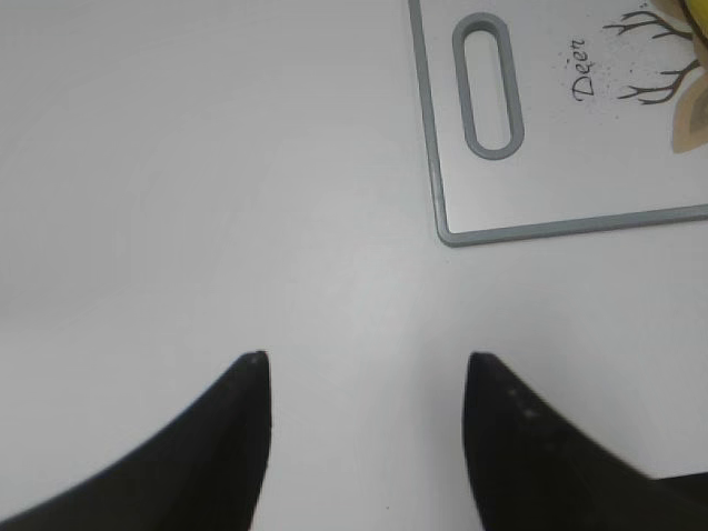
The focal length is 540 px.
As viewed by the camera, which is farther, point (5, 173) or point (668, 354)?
point (5, 173)

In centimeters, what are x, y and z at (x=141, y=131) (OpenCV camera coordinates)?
(-16.8, -10.6, 43.3)

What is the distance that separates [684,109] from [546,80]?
9.1 cm

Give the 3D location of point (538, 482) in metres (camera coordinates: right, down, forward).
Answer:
(0.025, 0.030, 0.077)

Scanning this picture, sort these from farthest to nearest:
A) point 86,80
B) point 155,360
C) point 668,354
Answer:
point 86,80, point 155,360, point 668,354

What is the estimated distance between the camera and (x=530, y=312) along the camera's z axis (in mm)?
371

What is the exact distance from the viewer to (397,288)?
38.7 cm

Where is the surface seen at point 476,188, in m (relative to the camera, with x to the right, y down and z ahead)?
(0.086, -0.054, 0.381)

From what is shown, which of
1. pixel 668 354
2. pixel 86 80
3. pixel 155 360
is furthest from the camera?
pixel 86 80

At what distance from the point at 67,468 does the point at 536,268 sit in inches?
14.42

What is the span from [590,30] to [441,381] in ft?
0.875

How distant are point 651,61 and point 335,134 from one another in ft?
0.737

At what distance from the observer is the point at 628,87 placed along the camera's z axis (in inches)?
14.65

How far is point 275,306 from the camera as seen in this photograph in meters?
0.399

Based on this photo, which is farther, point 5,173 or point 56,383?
point 5,173

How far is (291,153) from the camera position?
1.349 feet

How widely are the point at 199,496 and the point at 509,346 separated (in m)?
0.321

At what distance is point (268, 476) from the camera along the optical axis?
0.385 m

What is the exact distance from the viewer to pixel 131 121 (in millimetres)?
436

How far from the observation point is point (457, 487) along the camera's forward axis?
14.36 inches

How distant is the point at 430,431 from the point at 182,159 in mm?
273

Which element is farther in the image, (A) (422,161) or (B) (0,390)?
(B) (0,390)

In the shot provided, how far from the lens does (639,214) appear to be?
0.361m
